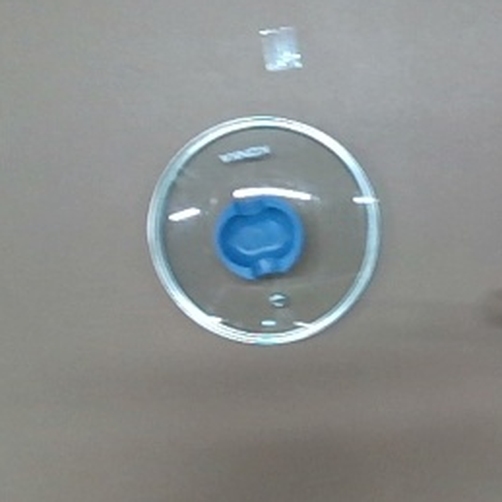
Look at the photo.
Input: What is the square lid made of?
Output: The lid is round, and looks like glass.
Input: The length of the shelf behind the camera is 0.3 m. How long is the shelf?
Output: 0.3 m
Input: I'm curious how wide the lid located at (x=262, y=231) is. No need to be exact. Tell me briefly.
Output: 174 millimeters, roughly.
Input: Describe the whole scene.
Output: A transparent round lid with a blue knob in its middle rests on a plain greyish-brown surface, seen from above. Bright reflections show on the lid, and a small shiny, clear square piece lies above it. The rest of the surface is mostly empty, with soft shadows towards the bottom and right.
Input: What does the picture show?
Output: A round clear lid with a blue knob lies on a plain greyish-brown surface, with a small shiny clear piece nearby.
